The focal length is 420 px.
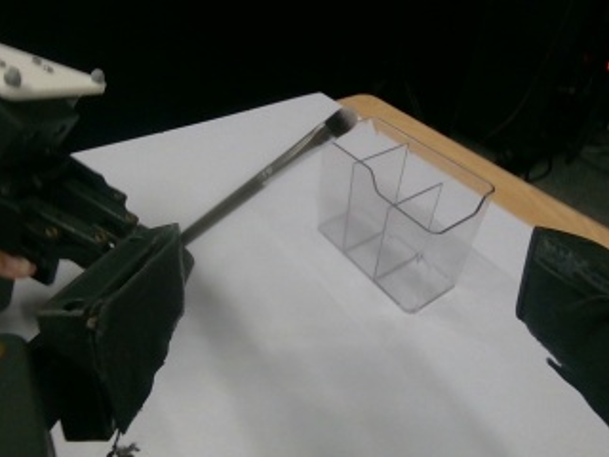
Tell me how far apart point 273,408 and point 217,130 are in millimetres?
377

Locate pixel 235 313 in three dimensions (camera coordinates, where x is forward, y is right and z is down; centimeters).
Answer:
(32.5, -5.4, 6.6)

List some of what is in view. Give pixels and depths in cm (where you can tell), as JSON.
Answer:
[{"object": "rod", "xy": [259, 187]}, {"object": "box", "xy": [402, 216], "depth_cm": 28.6}]

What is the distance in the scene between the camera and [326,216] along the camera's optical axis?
1.236 ft

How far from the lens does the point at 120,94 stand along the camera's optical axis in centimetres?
98.2

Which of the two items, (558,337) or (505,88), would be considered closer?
(558,337)

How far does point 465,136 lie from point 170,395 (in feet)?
5.733

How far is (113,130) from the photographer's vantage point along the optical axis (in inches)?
40.28

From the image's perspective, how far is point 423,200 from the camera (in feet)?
1.048

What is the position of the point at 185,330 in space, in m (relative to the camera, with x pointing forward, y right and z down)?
(0.313, -0.089, 0.077)

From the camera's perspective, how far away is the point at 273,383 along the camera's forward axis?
282 millimetres

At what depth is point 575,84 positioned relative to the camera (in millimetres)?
1572

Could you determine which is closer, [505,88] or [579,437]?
[579,437]

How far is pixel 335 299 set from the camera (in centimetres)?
33.7

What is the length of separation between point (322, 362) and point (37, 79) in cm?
24.0

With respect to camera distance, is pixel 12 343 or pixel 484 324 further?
pixel 484 324

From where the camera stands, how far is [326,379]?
28.4cm

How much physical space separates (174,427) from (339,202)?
0.205 metres
